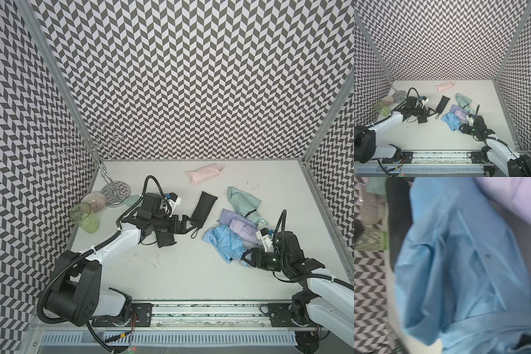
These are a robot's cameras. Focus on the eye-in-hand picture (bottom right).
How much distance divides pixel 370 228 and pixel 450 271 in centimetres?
59.5

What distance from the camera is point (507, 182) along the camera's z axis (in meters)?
0.077

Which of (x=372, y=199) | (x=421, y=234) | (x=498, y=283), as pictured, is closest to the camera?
(x=498, y=283)

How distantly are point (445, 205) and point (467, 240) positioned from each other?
0.024m

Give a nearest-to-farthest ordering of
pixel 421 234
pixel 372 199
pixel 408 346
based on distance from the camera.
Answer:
1. pixel 421 234
2. pixel 408 346
3. pixel 372 199

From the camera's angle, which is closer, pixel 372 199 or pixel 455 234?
pixel 455 234

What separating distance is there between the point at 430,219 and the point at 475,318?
6.0 cm

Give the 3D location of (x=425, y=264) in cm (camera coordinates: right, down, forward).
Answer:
(-0.8, 0.0, 9.6)

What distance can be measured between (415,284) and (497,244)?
4.9cm

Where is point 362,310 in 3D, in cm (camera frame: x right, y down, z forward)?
(-28.9, 17.0, 72.5)

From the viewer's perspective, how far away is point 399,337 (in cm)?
50.4

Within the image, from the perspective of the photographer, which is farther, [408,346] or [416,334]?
[408,346]

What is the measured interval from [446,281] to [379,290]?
69.8 centimetres

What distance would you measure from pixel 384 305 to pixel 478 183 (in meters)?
0.727

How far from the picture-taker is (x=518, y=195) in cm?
7.5

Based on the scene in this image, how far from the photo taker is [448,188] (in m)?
0.106

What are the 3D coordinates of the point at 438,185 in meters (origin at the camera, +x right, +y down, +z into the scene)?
(-0.001, -0.047, 0.114)

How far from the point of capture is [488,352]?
0.231ft

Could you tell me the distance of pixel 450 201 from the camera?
0.099 metres

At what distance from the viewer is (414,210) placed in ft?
0.426

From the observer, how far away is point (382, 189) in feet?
1.627

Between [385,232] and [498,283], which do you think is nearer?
[498,283]

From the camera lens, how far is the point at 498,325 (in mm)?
73
